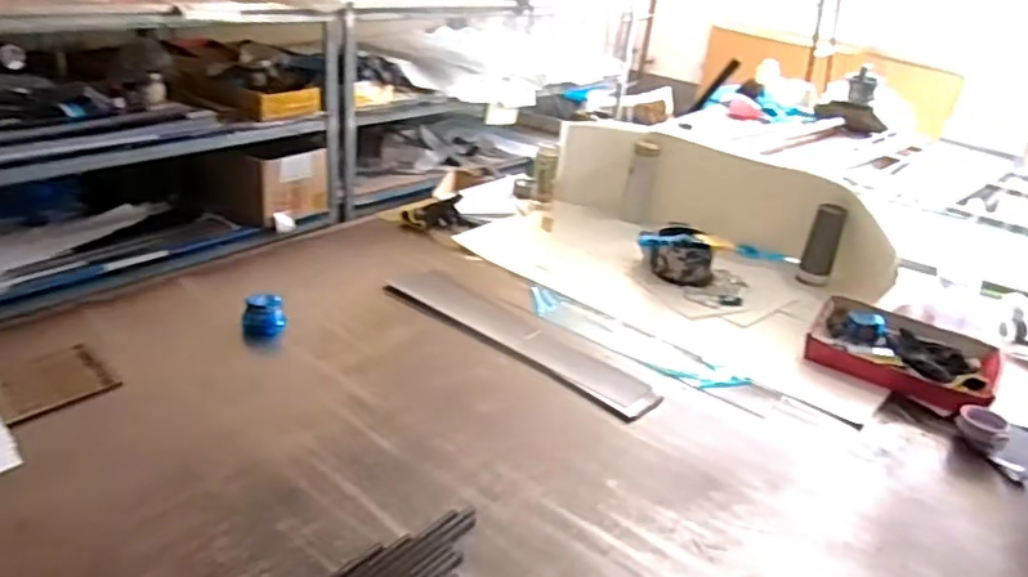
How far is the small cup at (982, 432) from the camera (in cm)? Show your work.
Edge pixels: (956, 415), (1007, 444)
True span ~ 9.2 cm
Span in pixels = sqrt((1007 - 956)**2 + (444 - 415)**2) = 59 px
Focal length ~ 730 px
Depth = focal length * true span / span in pixels = 730 * 9.2 / 59 = 113.8 cm
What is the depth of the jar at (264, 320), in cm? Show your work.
Edge pixels: (264, 293), (264, 341)
True span ~ 8.1 cm
Span in pixels = 341 - 293 = 48 px
Depth = focal length * true span / span in pixels = 730 * 8.1 / 48 = 123.2 cm
